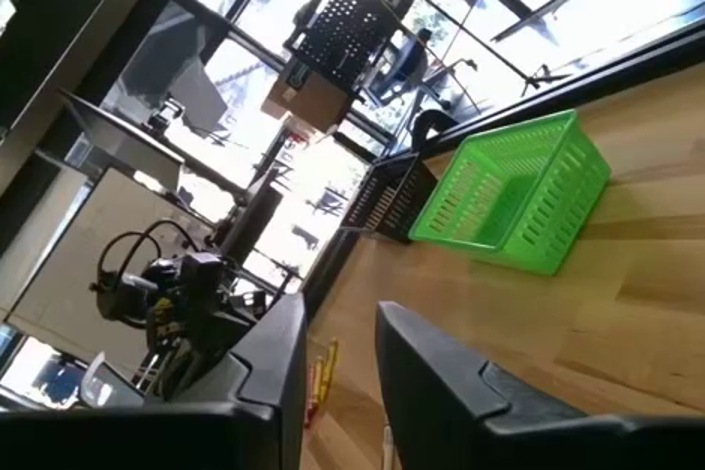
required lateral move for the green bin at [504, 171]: Right
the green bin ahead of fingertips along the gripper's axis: 349 millimetres
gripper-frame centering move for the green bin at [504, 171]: Right: 173 millimetres, down: 49 millimetres
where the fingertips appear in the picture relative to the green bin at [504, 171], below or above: Below
